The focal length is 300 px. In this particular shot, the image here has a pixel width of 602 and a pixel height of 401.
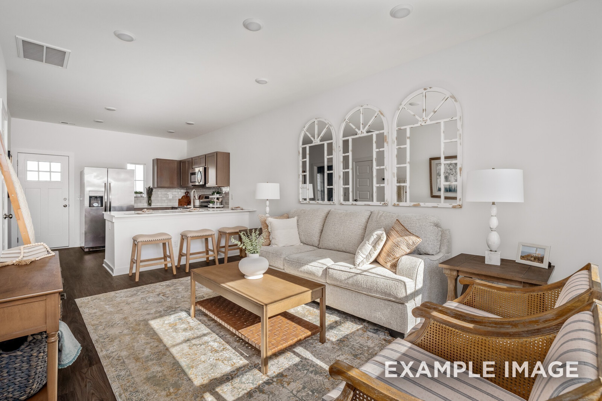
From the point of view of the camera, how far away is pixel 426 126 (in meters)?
3.23

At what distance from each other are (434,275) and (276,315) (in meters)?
1.45

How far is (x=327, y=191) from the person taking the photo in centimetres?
430

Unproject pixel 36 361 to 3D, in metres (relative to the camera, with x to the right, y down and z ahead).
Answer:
(-1.42, 0.86, 1.59)

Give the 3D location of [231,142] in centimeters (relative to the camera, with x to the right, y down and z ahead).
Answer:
(-147, -124, 634)

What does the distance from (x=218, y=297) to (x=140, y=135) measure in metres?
6.02

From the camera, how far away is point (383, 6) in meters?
2.40

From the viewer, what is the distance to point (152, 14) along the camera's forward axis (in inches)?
97.4

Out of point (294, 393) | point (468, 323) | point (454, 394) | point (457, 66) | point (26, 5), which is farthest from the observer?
point (457, 66)

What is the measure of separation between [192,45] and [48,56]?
1617 mm

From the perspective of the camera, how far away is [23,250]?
207 centimetres

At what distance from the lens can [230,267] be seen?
296 centimetres

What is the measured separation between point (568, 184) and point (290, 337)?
98.6 inches

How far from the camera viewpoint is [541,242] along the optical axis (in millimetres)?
2539

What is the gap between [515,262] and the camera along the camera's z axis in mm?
2492

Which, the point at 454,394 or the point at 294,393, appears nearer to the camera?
the point at 454,394

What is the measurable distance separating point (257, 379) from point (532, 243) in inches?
96.3

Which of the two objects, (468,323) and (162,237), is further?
(162,237)

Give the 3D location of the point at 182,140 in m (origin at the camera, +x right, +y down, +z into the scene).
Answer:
(-3.22, -1.64, 8.10)

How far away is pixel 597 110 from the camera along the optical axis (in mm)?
2264

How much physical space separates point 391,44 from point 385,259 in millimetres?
2125

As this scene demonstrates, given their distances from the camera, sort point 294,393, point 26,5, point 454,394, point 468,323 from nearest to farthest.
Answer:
point 454,394 < point 468,323 < point 294,393 < point 26,5

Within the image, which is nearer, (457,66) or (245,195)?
(457,66)
